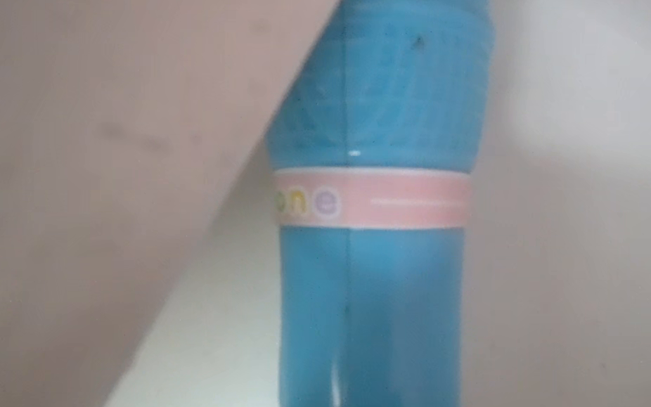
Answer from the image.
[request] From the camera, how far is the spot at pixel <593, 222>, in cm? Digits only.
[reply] 11
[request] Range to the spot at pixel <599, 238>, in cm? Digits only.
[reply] 11
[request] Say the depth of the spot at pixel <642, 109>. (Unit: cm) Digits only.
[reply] 11
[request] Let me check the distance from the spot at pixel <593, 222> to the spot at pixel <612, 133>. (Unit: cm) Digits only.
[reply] 2
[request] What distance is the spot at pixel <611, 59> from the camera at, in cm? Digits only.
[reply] 11
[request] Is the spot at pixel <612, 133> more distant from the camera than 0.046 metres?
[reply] Yes
